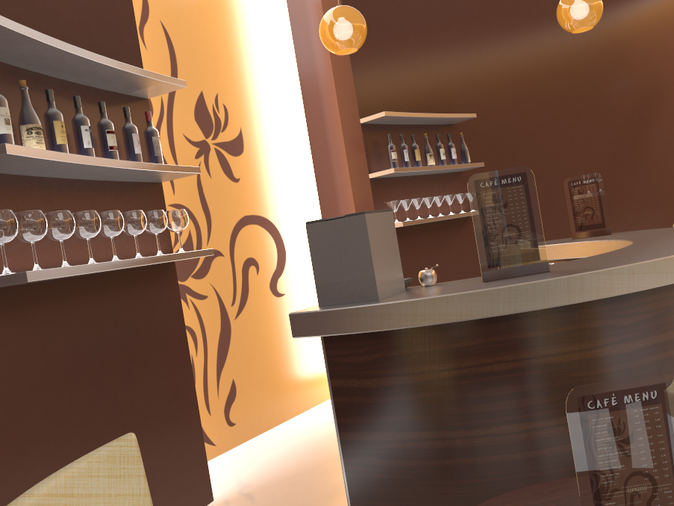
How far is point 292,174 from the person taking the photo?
572 centimetres

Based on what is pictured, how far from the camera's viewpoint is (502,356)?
2.35 meters

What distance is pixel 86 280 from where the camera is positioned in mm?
2838

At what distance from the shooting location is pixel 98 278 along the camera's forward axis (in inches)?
115

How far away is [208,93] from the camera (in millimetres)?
4971

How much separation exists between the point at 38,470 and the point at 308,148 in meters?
4.05

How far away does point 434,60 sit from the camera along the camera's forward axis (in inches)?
239

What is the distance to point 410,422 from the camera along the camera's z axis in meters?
2.43

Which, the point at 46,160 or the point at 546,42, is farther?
the point at 546,42

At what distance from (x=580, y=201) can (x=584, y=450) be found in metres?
3.49

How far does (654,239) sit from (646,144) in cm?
466

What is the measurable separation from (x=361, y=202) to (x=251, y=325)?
1325 mm

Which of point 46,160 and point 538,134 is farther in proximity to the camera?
point 538,134

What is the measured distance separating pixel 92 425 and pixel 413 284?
3303 mm

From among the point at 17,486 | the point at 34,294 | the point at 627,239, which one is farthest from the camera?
the point at 627,239

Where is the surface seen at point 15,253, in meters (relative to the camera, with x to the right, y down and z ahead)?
(-1.21, 0.00, 2.45)

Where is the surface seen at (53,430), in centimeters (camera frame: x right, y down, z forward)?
(-108, 68, 251)

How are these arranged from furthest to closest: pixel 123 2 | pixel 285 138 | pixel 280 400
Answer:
pixel 285 138 → pixel 280 400 → pixel 123 2

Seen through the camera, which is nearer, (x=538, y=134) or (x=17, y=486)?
(x=17, y=486)

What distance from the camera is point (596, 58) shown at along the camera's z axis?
23.7 ft

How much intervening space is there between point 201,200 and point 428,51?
2634 millimetres

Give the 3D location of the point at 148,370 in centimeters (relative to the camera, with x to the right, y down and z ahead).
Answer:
(-90, 56, 316)

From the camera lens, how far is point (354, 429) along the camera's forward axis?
2.52 meters
